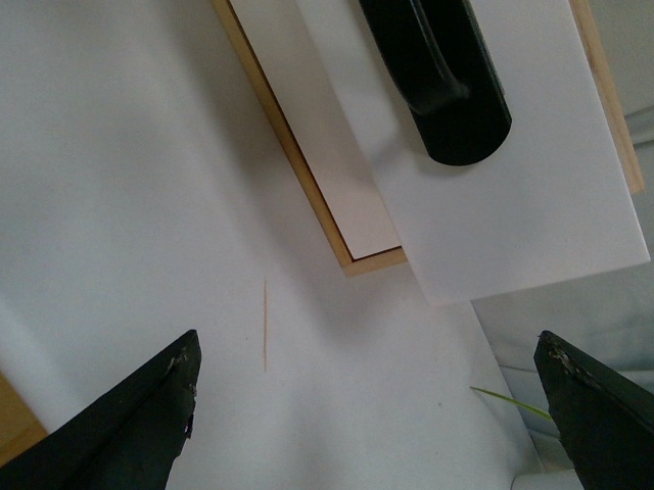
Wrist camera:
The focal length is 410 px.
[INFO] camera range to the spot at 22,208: 165 millimeters
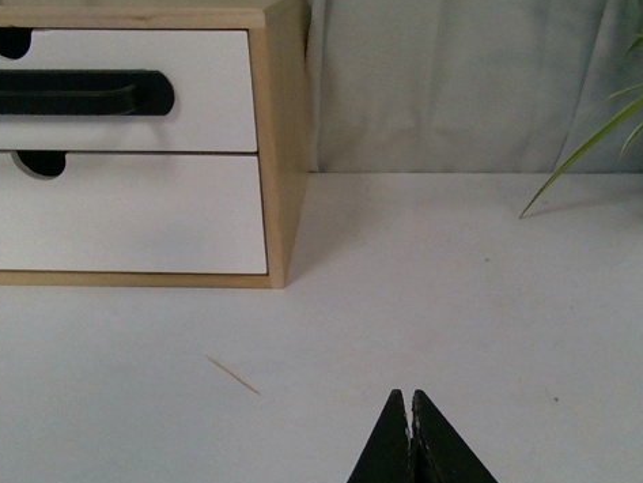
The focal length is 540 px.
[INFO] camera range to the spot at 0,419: 329 millimeters
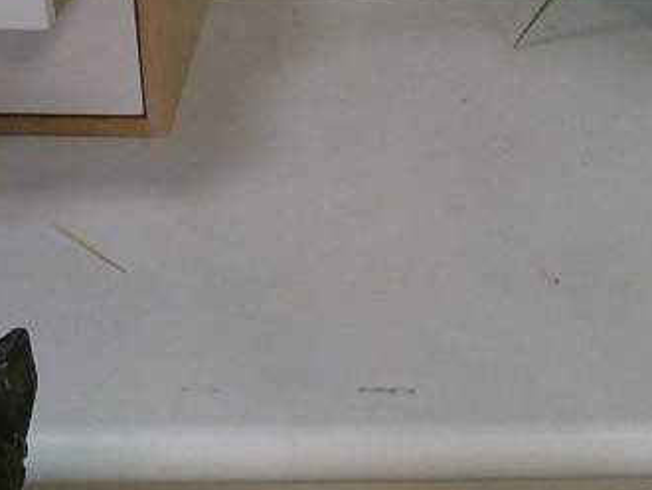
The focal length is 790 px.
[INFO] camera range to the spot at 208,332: 316 millimeters
